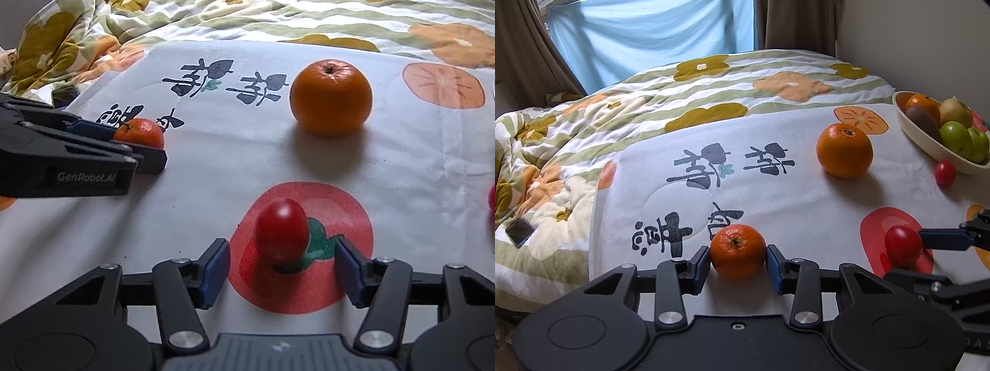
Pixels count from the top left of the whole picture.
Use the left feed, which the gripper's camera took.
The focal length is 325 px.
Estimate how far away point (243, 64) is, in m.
0.316
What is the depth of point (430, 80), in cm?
27.1
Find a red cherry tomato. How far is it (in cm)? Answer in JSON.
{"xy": [281, 230], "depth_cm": 15.4}
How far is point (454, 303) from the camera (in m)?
0.067
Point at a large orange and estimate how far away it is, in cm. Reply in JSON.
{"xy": [331, 97], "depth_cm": 20.7}
